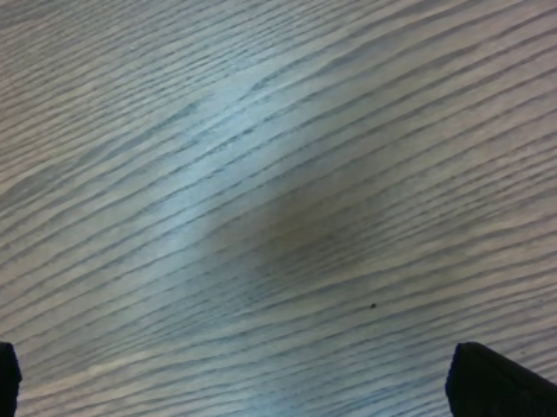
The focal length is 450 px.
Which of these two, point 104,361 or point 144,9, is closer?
point 144,9

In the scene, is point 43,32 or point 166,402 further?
point 166,402

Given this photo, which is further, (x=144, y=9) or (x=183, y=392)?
(x=183, y=392)

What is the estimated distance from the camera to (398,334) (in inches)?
10.35

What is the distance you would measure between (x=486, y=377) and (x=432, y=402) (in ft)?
0.668

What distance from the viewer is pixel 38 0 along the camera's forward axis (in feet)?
0.781

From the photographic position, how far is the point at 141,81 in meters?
0.244

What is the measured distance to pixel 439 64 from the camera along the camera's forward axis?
247 mm

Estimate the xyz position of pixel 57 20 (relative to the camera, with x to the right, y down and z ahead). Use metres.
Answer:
(-0.124, -0.106, 0.240)

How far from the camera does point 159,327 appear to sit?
0.853ft

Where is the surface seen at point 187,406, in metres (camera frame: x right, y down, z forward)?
(-0.054, 0.118, 0.266)

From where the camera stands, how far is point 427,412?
26.8 centimetres

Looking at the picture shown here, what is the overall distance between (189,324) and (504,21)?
235 millimetres

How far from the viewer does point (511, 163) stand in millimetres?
254

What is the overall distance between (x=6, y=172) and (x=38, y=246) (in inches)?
1.86

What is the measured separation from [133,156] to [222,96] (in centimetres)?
6.1

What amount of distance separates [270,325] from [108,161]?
0.132 meters

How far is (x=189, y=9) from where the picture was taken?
0.790ft

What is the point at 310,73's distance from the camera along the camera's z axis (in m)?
0.246

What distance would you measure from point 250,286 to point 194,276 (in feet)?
0.106

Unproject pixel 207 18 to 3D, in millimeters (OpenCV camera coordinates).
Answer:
(-39, -103, 242)
